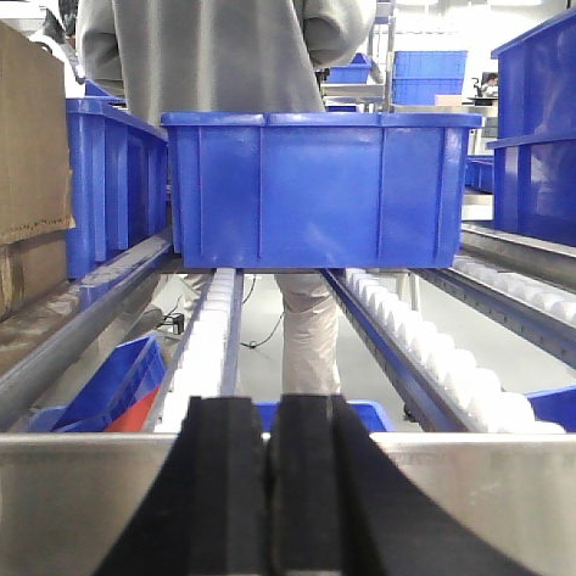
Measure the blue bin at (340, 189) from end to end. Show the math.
Real size: about 32.4 cm
Endpoints: (173, 189), (462, 189)
Size in the image = 462 - 173 = 289 px
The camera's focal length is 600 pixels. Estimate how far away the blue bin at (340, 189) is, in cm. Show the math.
Depth = focal length * real size / size in the image = 600 * 32.4 / 289 = 67.3 cm
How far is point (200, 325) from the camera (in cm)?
42.9
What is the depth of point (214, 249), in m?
0.694
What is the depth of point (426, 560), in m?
0.067
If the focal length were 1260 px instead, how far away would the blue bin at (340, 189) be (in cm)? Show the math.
Depth = focal length * real size / size in the image = 1260 * 32.4 / 289 = 141.3 cm
